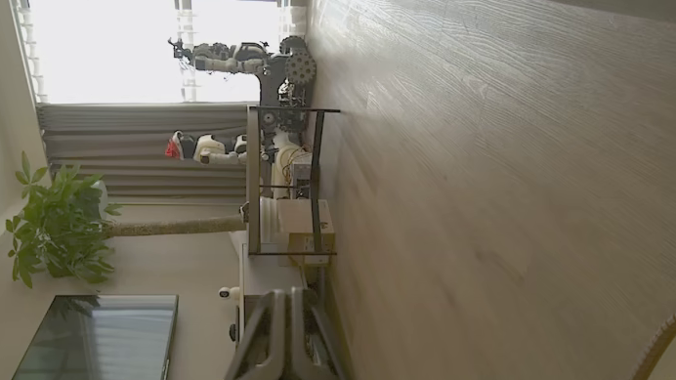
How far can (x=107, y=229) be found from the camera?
3119 millimetres

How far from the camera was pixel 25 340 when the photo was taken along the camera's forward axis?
250.4 cm

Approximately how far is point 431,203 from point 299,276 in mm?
1356

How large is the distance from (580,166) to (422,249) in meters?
0.67

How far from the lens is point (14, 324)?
2607 mm

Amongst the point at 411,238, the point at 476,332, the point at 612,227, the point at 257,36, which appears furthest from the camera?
the point at 257,36

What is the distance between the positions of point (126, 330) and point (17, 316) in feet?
2.62

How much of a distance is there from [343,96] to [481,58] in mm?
1368

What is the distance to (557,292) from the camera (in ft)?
2.56

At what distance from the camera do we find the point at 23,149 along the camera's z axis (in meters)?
3.82

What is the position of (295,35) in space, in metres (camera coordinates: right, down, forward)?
(-0.307, -1.086, 3.506)

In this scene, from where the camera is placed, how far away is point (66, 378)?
2.18 metres

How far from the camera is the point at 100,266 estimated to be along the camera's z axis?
3.07 metres

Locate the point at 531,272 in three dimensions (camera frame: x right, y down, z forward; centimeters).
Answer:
(32.2, 13.9, 84.4)

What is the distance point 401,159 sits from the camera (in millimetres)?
1528

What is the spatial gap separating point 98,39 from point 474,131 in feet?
11.46

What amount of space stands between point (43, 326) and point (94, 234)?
30.87 inches

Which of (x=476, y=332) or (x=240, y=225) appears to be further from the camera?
(x=240, y=225)

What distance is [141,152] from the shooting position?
378.7 centimetres

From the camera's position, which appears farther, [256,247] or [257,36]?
[257,36]

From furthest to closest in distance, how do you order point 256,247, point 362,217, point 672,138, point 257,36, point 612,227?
point 257,36, point 256,247, point 362,217, point 612,227, point 672,138

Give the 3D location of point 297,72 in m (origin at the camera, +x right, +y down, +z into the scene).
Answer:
(-0.264, -0.743, 3.147)

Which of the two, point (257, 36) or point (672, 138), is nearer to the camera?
point (672, 138)
